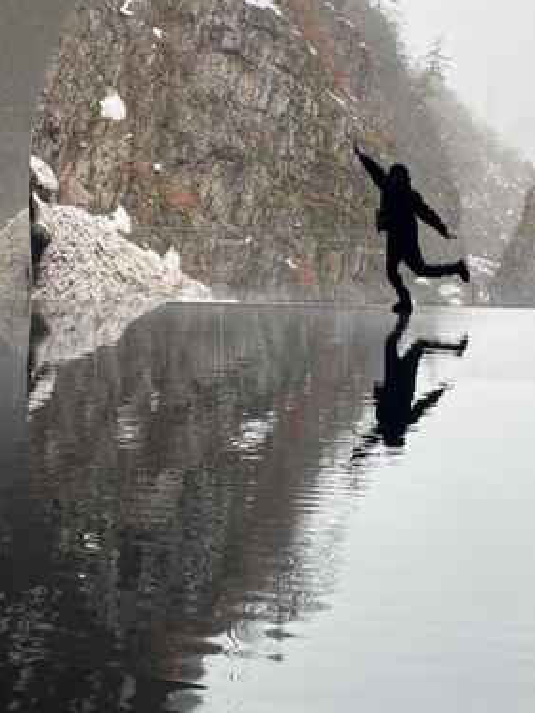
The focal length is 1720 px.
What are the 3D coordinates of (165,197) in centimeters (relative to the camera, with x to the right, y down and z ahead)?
(-232, -360, 3919)

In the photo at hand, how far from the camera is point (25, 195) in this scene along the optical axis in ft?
69.1

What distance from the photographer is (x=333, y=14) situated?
50937mm

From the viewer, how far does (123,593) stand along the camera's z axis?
486 cm

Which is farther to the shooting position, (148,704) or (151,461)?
(151,461)

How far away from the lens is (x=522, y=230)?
229 feet

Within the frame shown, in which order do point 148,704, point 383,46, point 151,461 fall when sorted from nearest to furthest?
point 148,704 < point 151,461 < point 383,46

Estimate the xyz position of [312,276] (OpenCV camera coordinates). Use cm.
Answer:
(67, -120, 2570)

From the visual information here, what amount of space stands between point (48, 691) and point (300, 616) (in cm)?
92

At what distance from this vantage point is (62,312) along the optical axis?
2075 cm

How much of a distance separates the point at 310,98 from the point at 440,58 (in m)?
38.0

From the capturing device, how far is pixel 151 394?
10.5 m

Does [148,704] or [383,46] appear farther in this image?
[383,46]

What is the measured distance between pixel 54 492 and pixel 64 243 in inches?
702

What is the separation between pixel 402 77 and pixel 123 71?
34.6 meters

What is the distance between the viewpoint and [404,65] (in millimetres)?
73234

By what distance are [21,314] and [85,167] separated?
18.2 metres

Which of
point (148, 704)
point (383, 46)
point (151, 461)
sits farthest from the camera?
point (383, 46)

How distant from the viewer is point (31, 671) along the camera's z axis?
406 centimetres

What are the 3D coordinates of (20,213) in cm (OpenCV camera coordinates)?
(-299, -175, 2109)

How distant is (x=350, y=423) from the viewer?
29.6 feet

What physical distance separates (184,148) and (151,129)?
0.90 meters
